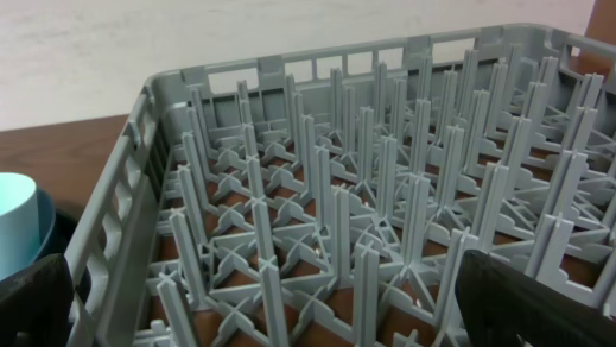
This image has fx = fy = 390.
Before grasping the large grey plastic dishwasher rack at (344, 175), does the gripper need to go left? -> No.
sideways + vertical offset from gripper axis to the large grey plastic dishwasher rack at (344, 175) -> Move the gripper 86mm to the right and 127mm down.
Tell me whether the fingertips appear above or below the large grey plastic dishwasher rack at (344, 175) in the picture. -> In the picture, the fingertips are below the large grey plastic dishwasher rack at (344, 175).
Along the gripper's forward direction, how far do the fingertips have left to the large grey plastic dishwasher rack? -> About 285mm, forward only.
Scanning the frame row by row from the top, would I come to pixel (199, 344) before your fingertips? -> No.
